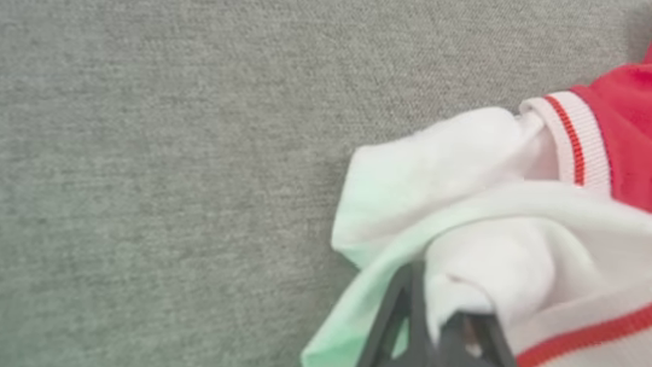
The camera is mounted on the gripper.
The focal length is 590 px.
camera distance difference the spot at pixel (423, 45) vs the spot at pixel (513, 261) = 7.5 centimetres
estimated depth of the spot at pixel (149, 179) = 12.4 centimetres
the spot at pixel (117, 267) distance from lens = 11.3 centimetres
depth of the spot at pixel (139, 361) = 10.5 centimetres
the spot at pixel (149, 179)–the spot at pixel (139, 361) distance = 3.6 centimetres
